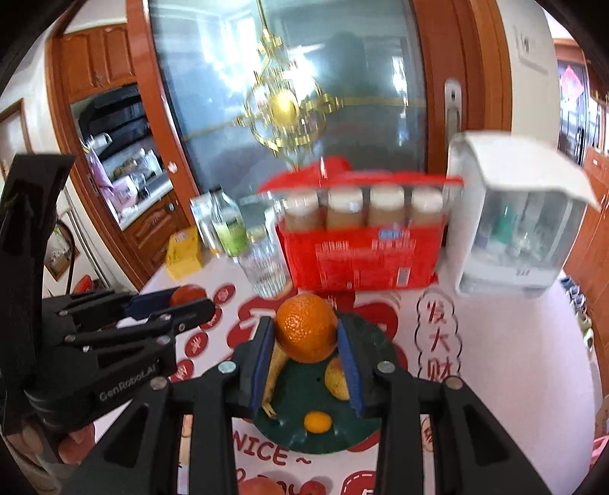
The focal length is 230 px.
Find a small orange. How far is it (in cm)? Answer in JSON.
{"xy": [307, 322], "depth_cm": 11.3}
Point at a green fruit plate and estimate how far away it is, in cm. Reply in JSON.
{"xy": [301, 392], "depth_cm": 30.0}
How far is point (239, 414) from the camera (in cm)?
6.6
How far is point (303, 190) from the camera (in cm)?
33.7
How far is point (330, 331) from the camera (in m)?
0.115
